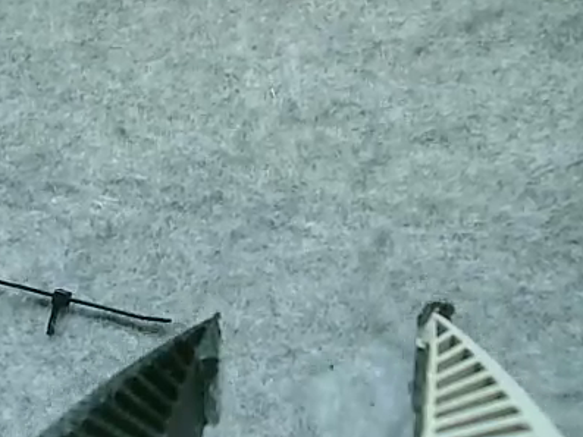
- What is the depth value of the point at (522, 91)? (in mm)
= 213
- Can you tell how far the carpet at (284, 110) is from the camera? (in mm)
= 215
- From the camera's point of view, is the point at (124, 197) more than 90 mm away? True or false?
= true
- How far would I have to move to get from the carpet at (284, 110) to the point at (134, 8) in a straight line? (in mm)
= 68
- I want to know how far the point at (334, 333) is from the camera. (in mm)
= 190
